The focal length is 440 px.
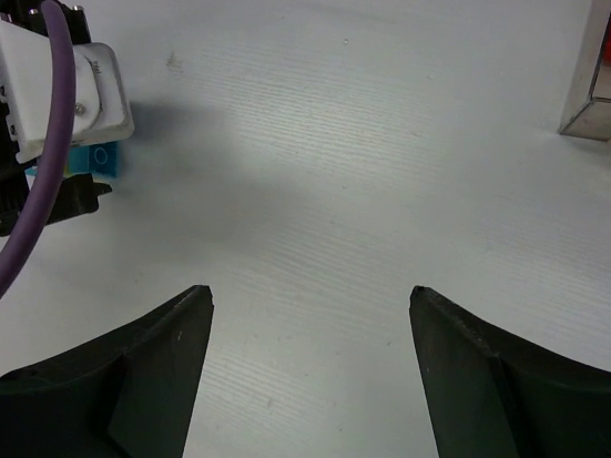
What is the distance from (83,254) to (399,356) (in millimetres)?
269

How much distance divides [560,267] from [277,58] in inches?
9.40

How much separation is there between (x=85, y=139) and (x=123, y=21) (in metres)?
0.215

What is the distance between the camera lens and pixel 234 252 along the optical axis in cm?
32.6

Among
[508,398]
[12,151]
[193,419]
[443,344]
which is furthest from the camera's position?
[193,419]

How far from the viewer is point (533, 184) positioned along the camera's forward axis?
0.880 feet

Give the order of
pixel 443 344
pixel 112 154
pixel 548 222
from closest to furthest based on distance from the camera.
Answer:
pixel 443 344 → pixel 548 222 → pixel 112 154

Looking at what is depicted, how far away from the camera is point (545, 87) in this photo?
269 millimetres

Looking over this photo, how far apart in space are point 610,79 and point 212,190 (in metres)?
0.271

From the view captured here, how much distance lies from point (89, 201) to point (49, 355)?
0.660 feet

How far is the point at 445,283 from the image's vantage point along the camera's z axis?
0.921 ft

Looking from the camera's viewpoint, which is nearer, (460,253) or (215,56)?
(460,253)

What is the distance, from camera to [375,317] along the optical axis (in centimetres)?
29.3

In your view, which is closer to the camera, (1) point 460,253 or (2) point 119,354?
(2) point 119,354

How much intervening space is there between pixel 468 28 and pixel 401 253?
154 millimetres

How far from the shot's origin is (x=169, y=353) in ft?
0.355

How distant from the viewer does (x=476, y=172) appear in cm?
27.9

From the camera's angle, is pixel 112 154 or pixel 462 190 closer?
pixel 462 190

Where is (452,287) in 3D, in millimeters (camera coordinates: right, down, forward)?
(95, 38, 279)

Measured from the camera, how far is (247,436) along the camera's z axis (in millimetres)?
315

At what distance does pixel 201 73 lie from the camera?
342 mm

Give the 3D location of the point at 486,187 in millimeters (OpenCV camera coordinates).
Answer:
(115, -26, 276)

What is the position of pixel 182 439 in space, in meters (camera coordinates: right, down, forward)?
(-0.034, 0.058, 0.119)
